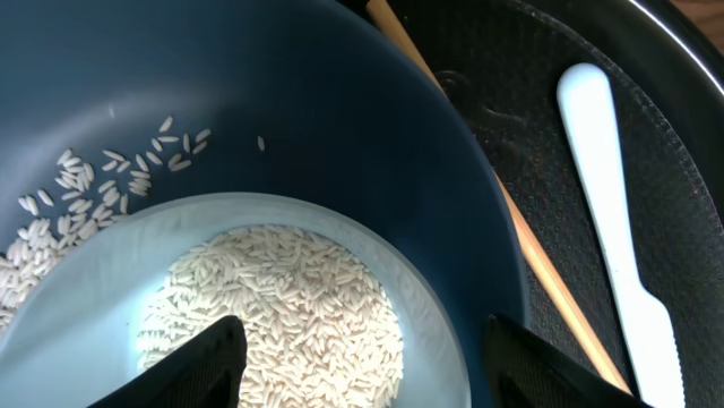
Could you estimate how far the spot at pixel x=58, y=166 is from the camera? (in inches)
about 5.1 inches
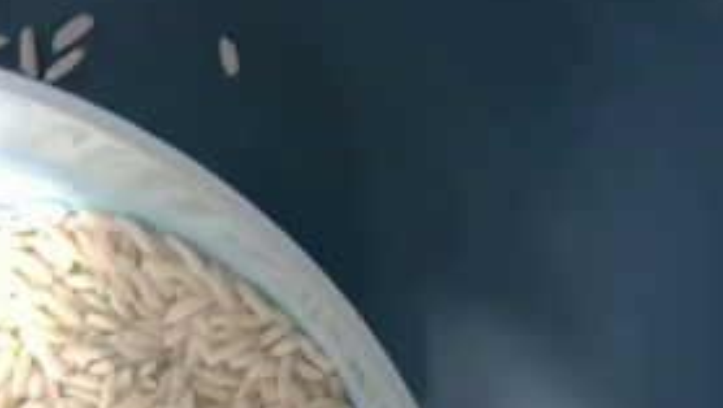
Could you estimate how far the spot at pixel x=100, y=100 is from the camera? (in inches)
about 4.7 inches
